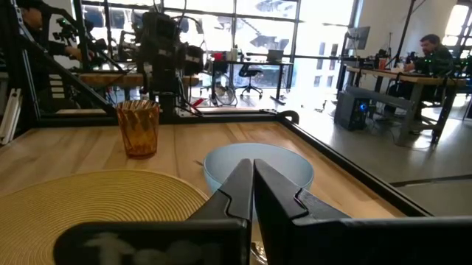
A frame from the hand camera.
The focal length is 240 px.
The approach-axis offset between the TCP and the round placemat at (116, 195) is 230mm.
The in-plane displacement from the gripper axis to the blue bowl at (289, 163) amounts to 86mm right and 146mm down.
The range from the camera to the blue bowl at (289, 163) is 424mm.
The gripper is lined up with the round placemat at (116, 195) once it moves 199mm left and 177mm down.
